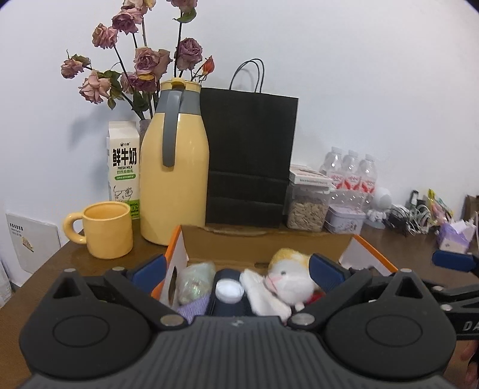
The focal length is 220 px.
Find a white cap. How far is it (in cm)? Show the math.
Location: (229, 292)
Edges: (215, 286), (243, 296)
Span in the image = √((243 - 215)² + (296 - 286)²) = 30 px
Physical span ≈ 3.0 cm
Distance = focal length × physical span / span in the image = 220 × 3.0 / 30 = 22.0 cm
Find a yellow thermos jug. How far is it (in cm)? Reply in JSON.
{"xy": [174, 179], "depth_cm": 37.9}
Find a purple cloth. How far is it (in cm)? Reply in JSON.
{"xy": [195, 308], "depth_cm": 21.6}
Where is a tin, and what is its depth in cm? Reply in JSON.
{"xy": [344, 218], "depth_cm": 54.6}
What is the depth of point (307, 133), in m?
0.615
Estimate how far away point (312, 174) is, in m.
0.512
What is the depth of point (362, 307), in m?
0.059
